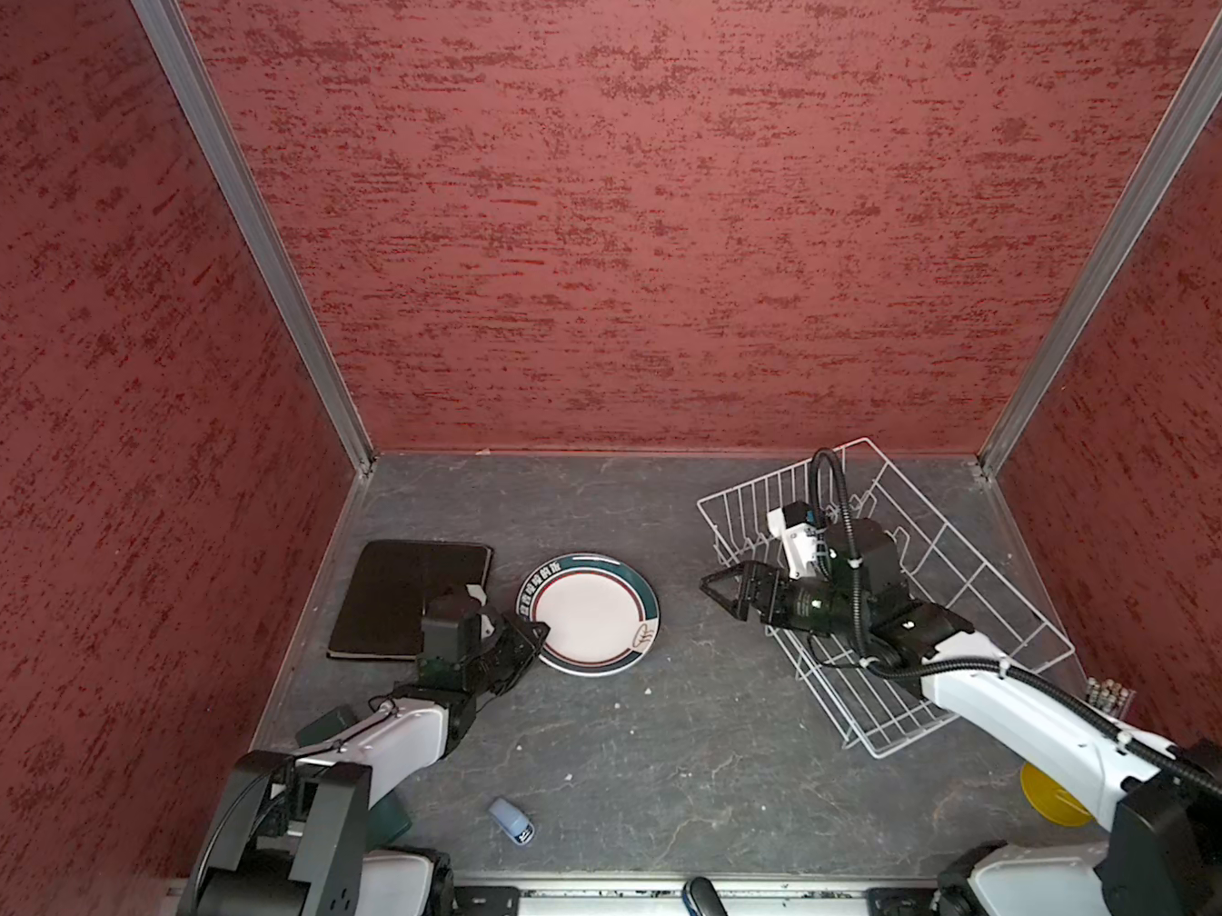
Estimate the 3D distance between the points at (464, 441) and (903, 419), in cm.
82.9
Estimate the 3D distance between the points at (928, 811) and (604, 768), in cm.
42.1
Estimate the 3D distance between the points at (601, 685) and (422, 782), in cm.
26.4
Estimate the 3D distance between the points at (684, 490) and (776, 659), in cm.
37.3
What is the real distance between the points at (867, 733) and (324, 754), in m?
0.676
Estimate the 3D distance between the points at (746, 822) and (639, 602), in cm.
32.6
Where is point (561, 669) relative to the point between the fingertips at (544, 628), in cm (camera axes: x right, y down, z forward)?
3.2, 4.4, -5.9
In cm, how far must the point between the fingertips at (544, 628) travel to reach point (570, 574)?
9.8
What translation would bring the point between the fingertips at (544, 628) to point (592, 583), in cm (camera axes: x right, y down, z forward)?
6.3, -5.7, 5.5
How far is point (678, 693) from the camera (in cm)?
94.1
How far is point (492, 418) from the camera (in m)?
1.221
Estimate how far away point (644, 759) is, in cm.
88.1
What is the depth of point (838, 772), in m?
0.875
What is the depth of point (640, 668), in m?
0.962
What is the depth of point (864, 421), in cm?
122.4
